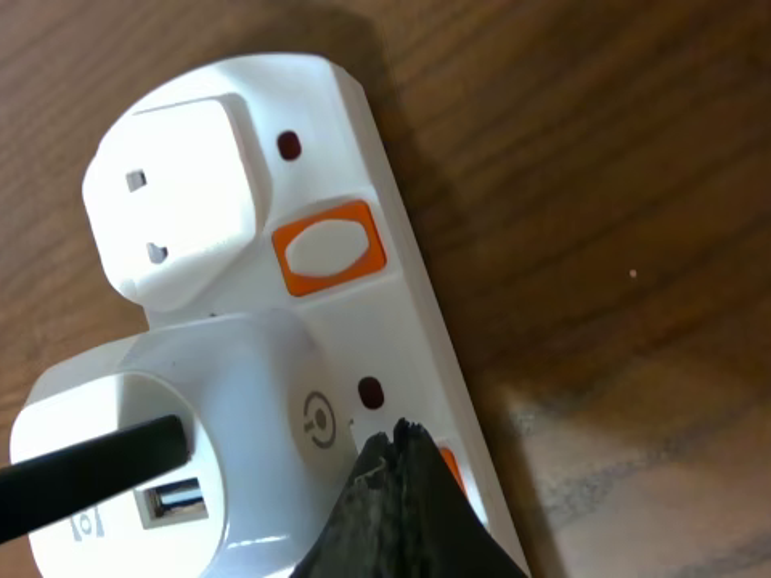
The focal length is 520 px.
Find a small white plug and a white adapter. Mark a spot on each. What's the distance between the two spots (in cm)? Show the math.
Small white plug: pixel (167, 179), depth: about 11.8 cm
White adapter: pixel (293, 354), depth: about 8.8 cm
Difference in the image plane: about 4.9 cm
Depth difference = 11.8 - 8.8 = 3.0 cm
Total distance = sqrt(difference in the image plane^2 + depth difference^2) = sqrt(4.9^2 + 3.0^2) = 5.7 cm
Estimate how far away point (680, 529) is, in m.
0.11
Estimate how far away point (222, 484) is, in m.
0.08
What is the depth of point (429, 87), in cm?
12.3
